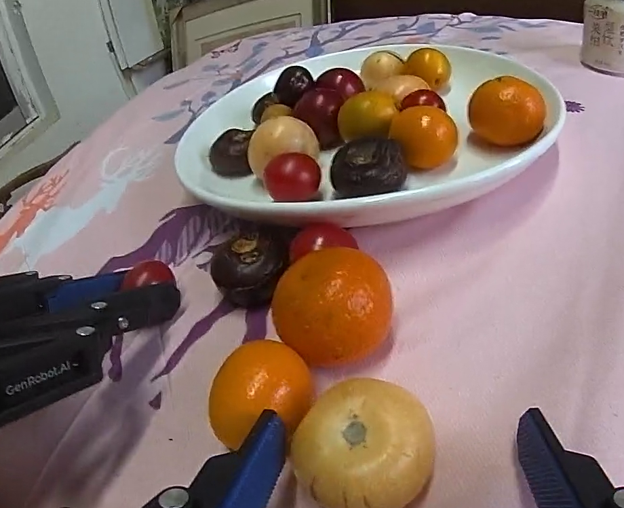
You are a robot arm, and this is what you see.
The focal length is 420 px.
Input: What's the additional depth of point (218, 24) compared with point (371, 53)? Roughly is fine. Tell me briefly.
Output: By about 92 centimetres.
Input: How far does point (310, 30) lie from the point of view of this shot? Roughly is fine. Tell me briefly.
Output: Approximately 61 centimetres.
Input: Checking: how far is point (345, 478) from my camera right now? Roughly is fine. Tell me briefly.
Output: 10 centimetres from the camera.
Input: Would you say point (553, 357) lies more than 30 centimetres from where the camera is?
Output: no
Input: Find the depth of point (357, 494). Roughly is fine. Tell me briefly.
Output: I'd estimate 9 centimetres.
